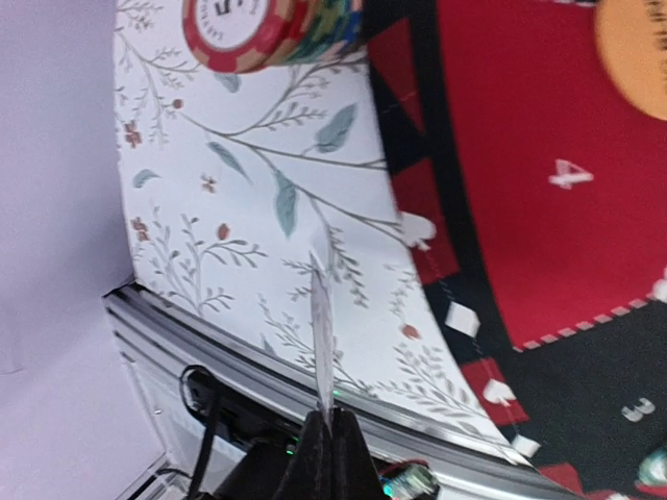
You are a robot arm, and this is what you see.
Question: the depth at the spot at pixel (136,16)? A rough figure will do.
Answer: 15 cm

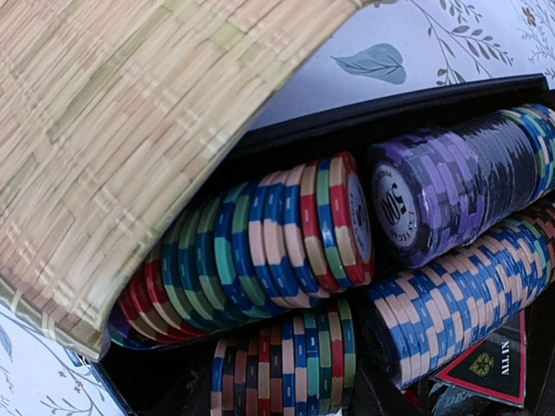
Question: the depth at the spot at pixel (280,392)? A rough figure will do.
Answer: 7 cm

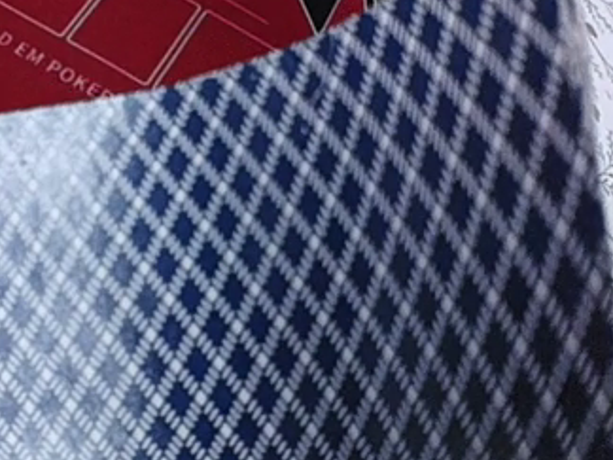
Question: the depth at the spot at pixel (57,176)? A rough figure will do.
Answer: 6 cm

